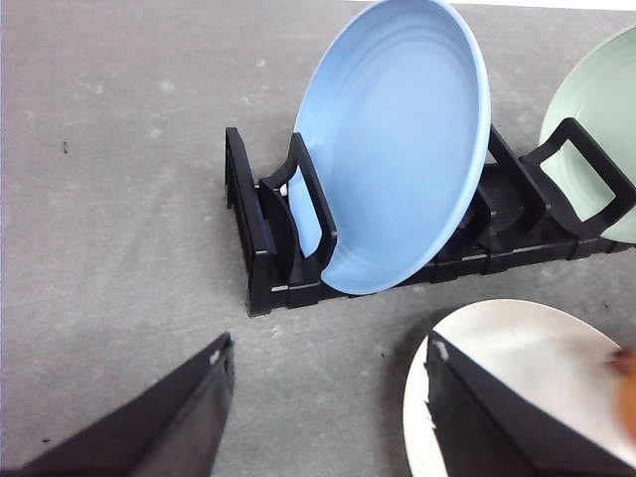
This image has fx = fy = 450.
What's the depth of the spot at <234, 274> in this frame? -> approx. 0.359 m
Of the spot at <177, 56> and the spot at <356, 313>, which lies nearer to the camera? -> the spot at <356, 313>
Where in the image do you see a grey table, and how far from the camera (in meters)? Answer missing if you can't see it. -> <120, 199>, 0.384 m
